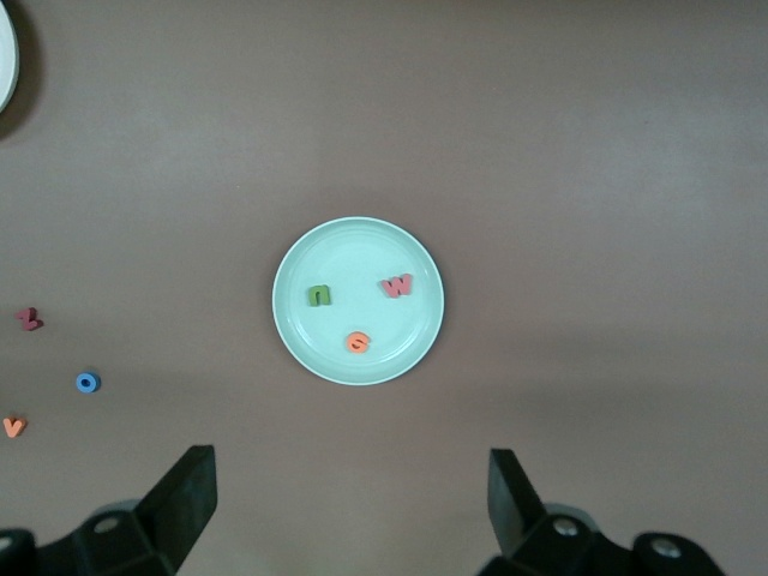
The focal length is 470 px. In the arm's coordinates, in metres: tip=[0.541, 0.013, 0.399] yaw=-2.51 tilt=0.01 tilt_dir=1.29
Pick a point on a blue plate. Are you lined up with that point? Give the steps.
Blue plate: pixel (353, 321)
Spot straight below the gripper: (377, 299)
Error right in the image ≈ -0.029 m
Error up in the image ≈ -0.027 m
Image right, in the arm's axes = (cos(yaw), sin(yaw)) = (cos(-2.51), sin(-2.51)) = (-0.807, -0.590)
Image up, in the arm's axes = (-sin(yaw), cos(yaw)) = (0.590, -0.807)
Move = error right × image right + error up × image up = -0.029 × (-0.807, -0.590) + (-0.027) × (0.590, -0.807) = (0.007, 0.039) m
Goal = tip + move = (0.541, 0.013) + (0.007, 0.039) = (0.548, 0.052) m
Length of the move = √(0.007² + 0.039²) = 0.040 m
Lined up (within 0.02 m)? 0.040 ≥ 0.02, so no
